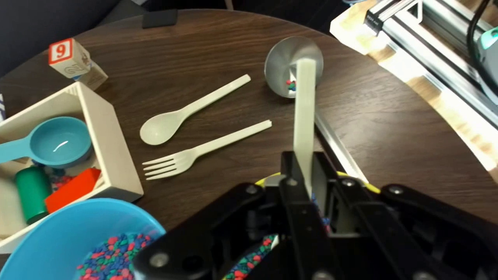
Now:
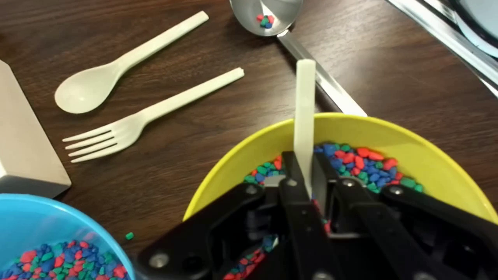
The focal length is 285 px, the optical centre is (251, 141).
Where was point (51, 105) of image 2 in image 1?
[136, 136]
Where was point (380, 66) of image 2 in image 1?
[381, 127]
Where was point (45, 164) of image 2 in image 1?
[129, 178]
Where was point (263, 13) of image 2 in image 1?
[291, 79]
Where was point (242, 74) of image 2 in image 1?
[270, 124]
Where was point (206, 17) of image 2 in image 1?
[249, 79]
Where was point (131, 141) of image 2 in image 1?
[186, 168]
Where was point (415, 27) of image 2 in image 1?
[416, 97]
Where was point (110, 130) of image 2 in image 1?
[173, 159]
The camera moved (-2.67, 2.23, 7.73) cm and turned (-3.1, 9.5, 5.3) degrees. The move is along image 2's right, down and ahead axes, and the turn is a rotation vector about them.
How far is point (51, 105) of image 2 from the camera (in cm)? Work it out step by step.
In image 1: (136, 136)
Lens distortion: small
Corrected for the turn = (136, 136) rotated by (3.1, -9.5, -5.3) degrees = (76, 133)
Shift in y = 133 − 105 = 28 px
Pixels from centre = 133 − 141 = -8 px
Depth = (focal length × move down − pixels from centre × move ahead) ÷ shift = (285 × 2.23 − (-8) × 7.73) ÷ 28 = (635.55 − (-61.84)) ÷ 28 = 697.39 ÷ 28 = 24.9 cm
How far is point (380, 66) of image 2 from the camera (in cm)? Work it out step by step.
In image 1: (381, 127)
Lens distortion: small
Corrected for the turn = (381, 127) rotated by (3.1, -9.5, -5.3) degrees = (326, 104)
Shift in x = 326 − 380 = -54 px
Pixels from centre = 326 − 251 = 75 px
Depth = (focal length × move right − pixels from centre × move ahead) ÷ shift = (285 × (-2.67) − 75 × 7.73) ÷ (-54) = (-760.95 − 579.75) ÷ (-54) = -1340.7 ÷ (-54) = 24.8 cm
